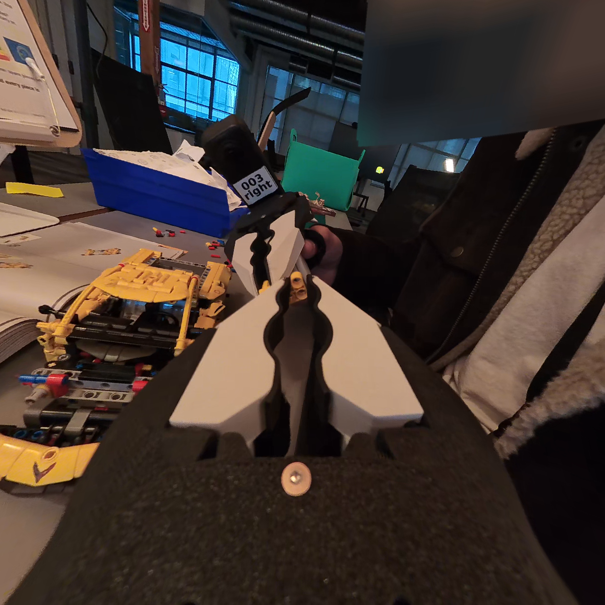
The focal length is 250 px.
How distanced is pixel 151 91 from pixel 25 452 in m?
1.810

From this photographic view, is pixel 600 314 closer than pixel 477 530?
No

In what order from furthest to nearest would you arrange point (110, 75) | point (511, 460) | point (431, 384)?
point (110, 75) → point (511, 460) → point (431, 384)

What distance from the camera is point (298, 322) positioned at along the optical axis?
1.148ft

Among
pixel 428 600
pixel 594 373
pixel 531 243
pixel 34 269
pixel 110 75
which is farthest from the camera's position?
pixel 110 75

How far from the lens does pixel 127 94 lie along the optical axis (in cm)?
115.3

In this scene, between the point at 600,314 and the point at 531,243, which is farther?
the point at 531,243

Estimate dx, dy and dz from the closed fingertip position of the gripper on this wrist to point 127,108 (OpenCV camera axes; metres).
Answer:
(-0.794, -0.865, 1.001)

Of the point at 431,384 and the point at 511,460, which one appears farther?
the point at 511,460

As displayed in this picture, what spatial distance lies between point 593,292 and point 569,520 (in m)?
0.137

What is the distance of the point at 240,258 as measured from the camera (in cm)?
20.5

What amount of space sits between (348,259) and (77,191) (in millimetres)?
650

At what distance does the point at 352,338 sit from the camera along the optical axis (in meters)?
0.090

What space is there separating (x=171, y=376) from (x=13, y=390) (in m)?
0.200

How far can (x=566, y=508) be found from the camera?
145 mm

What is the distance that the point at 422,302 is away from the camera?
31.4 cm

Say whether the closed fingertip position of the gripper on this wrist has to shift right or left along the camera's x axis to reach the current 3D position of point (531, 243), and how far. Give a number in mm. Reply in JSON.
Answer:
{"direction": "right", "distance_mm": 184}

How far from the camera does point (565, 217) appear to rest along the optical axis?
185 mm

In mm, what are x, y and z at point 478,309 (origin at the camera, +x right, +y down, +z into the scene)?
(168, 7, 242)

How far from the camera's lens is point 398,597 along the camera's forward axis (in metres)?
0.037

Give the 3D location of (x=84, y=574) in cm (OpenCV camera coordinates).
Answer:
(-3.3, 4.1, 3.9)

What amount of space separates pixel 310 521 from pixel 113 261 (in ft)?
1.390

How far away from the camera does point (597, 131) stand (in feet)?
0.549

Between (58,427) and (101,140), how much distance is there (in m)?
4.937

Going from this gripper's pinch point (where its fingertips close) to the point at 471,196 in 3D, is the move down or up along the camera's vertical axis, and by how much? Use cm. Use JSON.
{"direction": "up", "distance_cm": 10.4}

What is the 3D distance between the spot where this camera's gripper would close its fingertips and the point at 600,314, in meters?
0.191

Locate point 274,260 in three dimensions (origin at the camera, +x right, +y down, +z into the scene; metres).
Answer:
(-0.020, -0.030, 0.179)
